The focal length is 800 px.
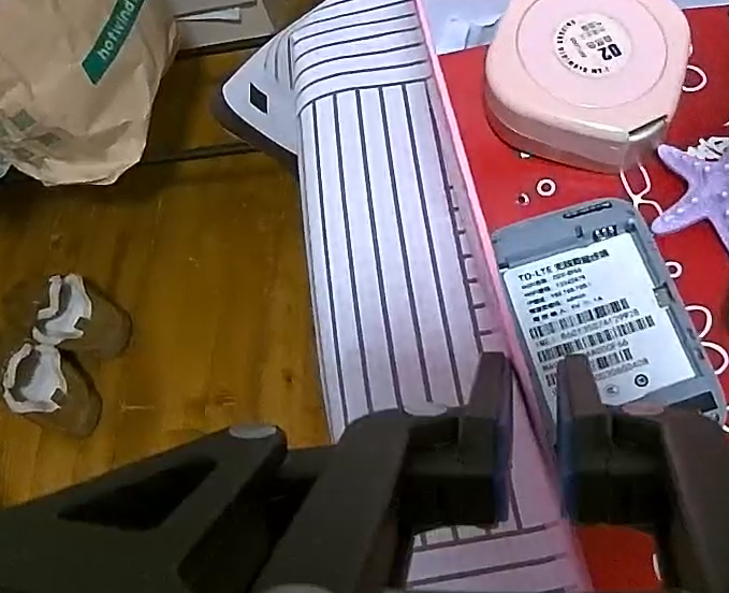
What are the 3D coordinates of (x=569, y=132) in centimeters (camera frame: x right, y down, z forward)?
(7.0, -5.6, 26.6)

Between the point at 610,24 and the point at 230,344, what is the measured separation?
0.879m

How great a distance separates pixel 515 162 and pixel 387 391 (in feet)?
0.323

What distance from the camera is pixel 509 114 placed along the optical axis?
0.274 metres

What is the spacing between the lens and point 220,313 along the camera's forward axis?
1122 mm

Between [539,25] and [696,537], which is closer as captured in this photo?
[696,537]

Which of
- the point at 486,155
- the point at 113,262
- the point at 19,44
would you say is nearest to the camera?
the point at 486,155

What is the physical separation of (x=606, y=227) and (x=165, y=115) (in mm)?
1144

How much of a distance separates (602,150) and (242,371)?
0.849 metres

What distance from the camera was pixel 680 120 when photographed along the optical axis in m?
0.290

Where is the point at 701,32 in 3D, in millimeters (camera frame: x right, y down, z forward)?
(141, -111, 304)

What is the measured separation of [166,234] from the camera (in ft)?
3.985

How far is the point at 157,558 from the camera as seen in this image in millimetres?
70

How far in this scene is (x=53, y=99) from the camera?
93.6 cm

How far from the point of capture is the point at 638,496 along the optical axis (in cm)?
9.7

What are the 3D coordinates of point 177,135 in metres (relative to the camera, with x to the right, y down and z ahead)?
(-0.312, -0.253, 1.276)

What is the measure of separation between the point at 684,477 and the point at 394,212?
0.746 feet

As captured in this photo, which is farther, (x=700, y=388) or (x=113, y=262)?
(x=113, y=262)

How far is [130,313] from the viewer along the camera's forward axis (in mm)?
1163

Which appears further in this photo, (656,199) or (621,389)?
(656,199)

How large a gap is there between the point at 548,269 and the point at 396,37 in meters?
0.142

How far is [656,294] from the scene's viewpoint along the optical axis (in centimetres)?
25.3

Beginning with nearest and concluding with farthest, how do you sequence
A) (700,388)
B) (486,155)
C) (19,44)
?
(700,388), (486,155), (19,44)
